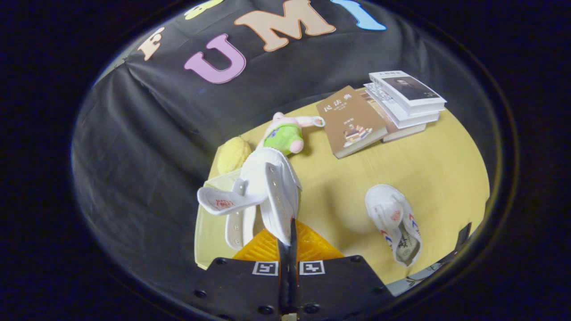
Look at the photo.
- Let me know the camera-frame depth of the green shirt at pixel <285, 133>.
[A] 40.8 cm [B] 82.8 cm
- [A]
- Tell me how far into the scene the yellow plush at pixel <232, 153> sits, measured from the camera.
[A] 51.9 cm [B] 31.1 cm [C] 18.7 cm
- [A]
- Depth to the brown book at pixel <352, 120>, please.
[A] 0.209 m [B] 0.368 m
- [B]
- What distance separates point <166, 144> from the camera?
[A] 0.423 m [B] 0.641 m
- [B]
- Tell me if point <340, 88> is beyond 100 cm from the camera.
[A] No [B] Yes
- [A]
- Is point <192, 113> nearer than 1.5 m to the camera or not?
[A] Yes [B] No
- [A]
